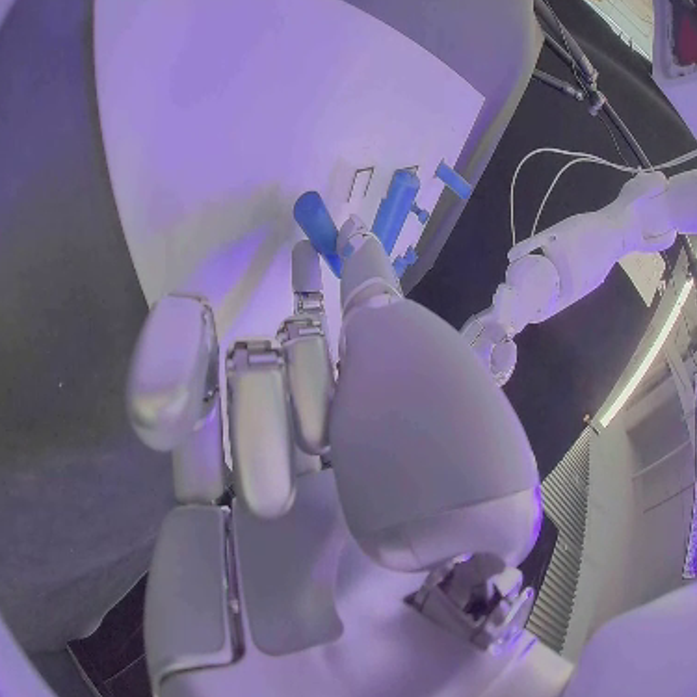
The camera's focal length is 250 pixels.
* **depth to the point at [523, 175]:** 55 centimeters.
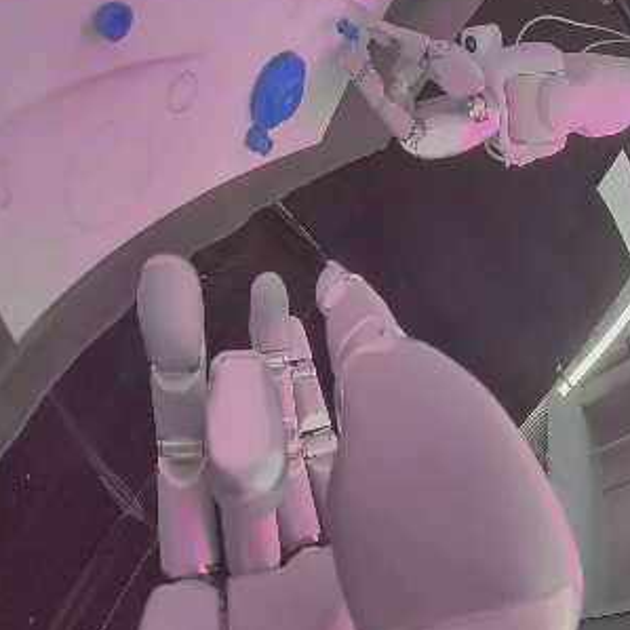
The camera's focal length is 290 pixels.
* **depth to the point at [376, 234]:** 101 centimeters.
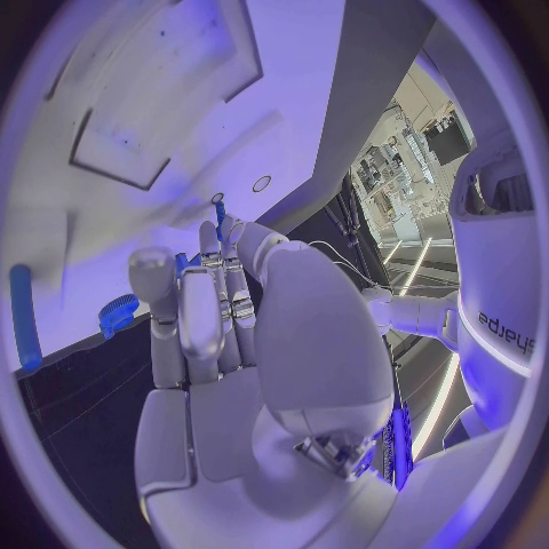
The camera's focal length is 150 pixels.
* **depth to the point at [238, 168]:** 11 centimeters.
